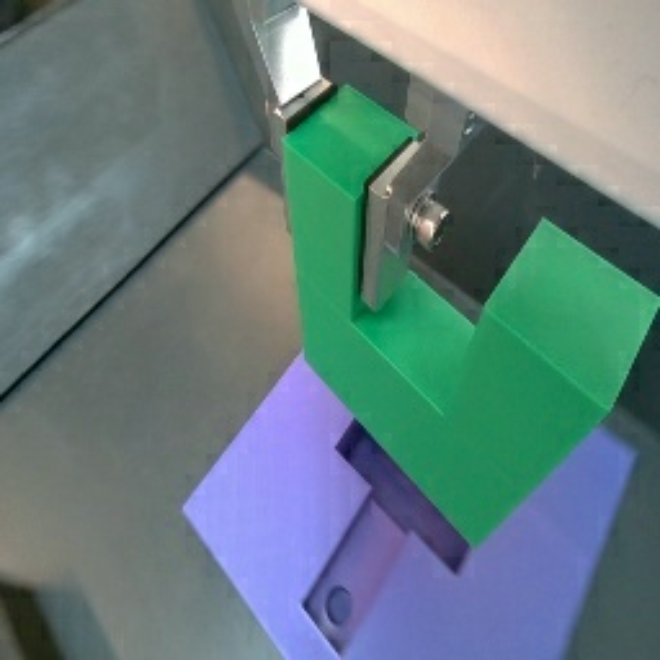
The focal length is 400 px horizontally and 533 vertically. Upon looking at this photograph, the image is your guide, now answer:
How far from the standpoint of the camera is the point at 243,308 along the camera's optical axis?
1.397ft

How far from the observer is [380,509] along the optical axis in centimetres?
29.8

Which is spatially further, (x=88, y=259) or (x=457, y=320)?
(x=88, y=259)

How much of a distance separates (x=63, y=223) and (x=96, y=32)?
0.543 ft

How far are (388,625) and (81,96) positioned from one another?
48.5 centimetres

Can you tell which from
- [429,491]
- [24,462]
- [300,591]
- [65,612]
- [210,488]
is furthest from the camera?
[24,462]

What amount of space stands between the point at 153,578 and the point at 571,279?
0.337m

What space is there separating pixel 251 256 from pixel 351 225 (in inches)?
13.63

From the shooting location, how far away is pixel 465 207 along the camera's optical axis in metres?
0.360

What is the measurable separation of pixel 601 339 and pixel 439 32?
0.210 feet

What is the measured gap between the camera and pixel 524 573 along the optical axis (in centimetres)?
25.4

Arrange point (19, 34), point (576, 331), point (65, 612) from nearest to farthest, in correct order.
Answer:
point (576, 331) → point (65, 612) → point (19, 34)

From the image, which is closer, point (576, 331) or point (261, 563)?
point (576, 331)

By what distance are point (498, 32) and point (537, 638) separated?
0.874 ft

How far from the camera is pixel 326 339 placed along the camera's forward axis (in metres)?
0.174

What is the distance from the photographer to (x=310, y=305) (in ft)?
0.555

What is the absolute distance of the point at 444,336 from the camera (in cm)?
14.9

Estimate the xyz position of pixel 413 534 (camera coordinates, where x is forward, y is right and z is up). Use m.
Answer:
(0.269, 0.061, -0.103)

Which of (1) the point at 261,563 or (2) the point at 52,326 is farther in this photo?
(2) the point at 52,326

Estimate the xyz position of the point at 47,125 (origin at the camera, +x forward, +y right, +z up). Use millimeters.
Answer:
(420, -290, 162)

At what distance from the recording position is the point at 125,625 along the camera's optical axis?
0.309m

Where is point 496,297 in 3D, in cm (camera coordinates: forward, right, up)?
(10.1, 4.4, 0.6)

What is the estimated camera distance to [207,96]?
0.499 metres
